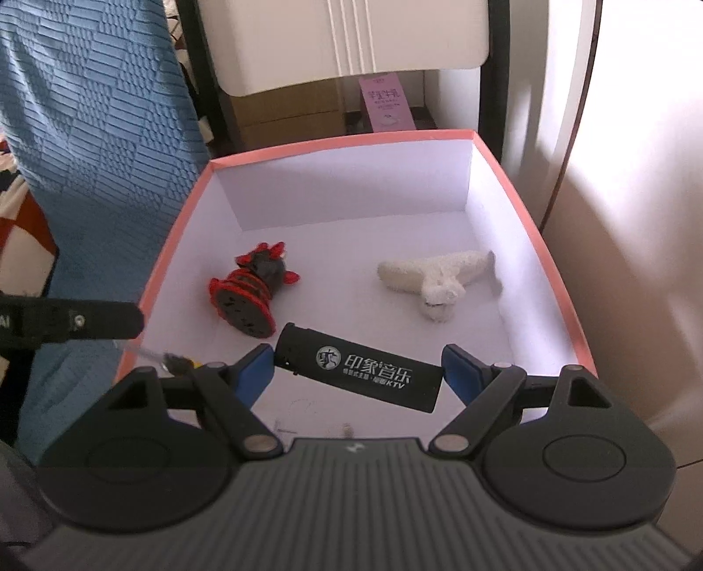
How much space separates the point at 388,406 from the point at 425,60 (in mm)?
323

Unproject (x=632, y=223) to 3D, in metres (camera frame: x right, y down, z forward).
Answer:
(0.246, -0.047, 0.211)

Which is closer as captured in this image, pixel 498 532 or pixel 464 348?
pixel 498 532

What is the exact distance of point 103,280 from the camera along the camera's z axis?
1.287ft

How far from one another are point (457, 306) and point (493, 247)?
0.070m

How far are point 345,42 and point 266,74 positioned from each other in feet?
0.273

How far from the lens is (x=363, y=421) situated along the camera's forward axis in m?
0.251

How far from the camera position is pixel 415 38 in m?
0.245

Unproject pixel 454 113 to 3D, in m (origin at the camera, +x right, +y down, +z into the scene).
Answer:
(0.260, -0.438, 0.775)

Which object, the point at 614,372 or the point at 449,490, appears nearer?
the point at 449,490

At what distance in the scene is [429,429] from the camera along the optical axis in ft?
0.791

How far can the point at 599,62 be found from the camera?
0.181 meters

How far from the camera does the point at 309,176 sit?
332 millimetres

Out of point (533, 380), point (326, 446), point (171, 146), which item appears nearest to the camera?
point (326, 446)

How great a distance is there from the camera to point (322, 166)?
0.324 metres

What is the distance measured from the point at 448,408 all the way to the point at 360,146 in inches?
10.21

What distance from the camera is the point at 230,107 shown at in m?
0.294

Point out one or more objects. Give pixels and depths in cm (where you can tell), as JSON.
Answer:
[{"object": "pink carton", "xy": [387, 102], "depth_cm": 98.0}, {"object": "white fluffy toy", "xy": [434, 281], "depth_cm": 28.4}, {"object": "blue textured cloth", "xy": [96, 131], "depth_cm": 27.3}, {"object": "pink-rimmed white box", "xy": [558, 281], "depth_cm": 19.1}, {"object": "black lighter", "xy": [360, 366], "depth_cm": 12.6}, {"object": "screwdriver", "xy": [172, 358]}]
